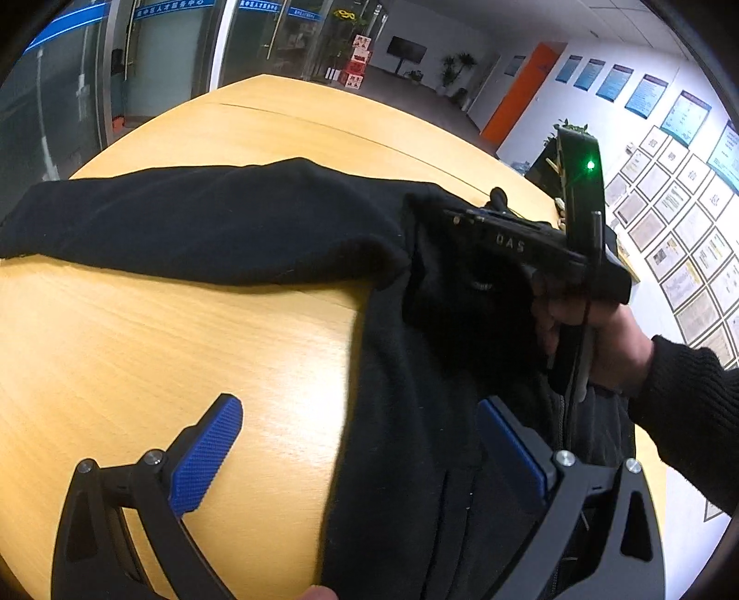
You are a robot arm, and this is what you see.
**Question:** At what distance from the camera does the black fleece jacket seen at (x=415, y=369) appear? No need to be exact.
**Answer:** 217 millimeters

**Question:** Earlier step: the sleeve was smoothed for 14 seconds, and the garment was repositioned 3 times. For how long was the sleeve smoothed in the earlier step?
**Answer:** The sleeve was smoothed for 14 seconds.

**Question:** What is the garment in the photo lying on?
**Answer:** The garment is lying on a wooden table.

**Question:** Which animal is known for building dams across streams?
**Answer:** The beaver is known for building dams across streams.

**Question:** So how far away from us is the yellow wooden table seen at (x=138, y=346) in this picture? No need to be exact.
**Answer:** 167 millimeters

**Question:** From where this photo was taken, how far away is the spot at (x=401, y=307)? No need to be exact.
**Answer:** 243 millimeters

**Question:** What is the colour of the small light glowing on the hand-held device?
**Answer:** The small light on the hand-held device is green.

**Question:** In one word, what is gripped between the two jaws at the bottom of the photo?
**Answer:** Nothing

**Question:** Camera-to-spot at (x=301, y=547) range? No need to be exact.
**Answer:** 132 millimeters

